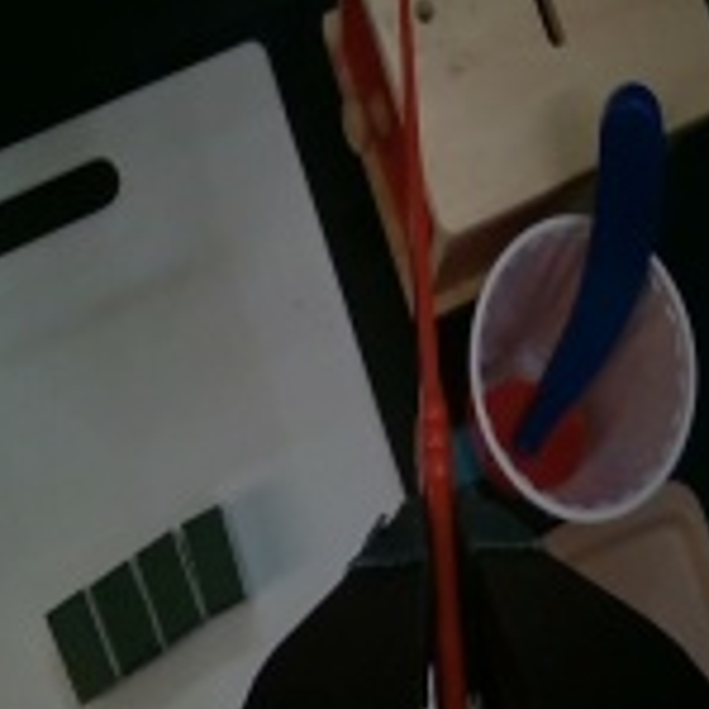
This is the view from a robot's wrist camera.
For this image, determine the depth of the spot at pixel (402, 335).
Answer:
42.7 centimeters.
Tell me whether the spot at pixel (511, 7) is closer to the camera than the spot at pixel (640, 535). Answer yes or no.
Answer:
Yes.
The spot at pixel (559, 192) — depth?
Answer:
33.5 centimeters.
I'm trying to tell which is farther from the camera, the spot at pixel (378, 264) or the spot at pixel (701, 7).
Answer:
The spot at pixel (378, 264).
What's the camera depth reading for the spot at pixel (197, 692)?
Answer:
38.5 centimeters.
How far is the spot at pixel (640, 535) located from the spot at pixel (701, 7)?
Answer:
20.8 centimeters.
